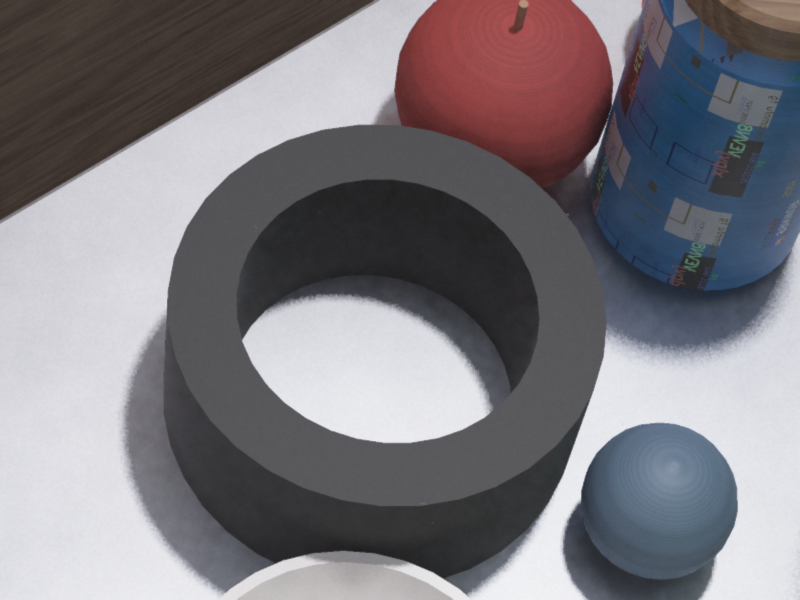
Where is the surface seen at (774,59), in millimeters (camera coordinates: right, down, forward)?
(90, -58, 603)

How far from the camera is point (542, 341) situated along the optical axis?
2.053 feet

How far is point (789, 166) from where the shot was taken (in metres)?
0.638

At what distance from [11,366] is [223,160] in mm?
87

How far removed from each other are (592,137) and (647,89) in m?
0.044

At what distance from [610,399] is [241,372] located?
11.4cm

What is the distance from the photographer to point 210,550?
25.20 inches

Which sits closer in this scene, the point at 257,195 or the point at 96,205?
the point at 257,195

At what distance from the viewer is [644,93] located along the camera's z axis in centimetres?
63.9

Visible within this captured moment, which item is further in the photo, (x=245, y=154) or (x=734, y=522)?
(x=245, y=154)

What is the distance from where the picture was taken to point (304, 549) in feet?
2.056

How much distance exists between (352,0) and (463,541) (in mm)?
658

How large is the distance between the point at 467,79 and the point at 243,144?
0.250ft

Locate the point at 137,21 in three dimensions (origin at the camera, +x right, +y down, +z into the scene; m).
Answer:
(-0.118, -0.125, 1.124)

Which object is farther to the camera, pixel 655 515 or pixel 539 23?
pixel 539 23

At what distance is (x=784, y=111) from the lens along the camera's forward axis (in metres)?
0.614

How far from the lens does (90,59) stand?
44.16 inches

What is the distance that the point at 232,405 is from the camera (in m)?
0.608

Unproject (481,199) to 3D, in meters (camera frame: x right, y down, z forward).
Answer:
(0.021, -0.026, 0.645)

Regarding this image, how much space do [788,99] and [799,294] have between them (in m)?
0.101

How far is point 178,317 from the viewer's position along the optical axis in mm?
618
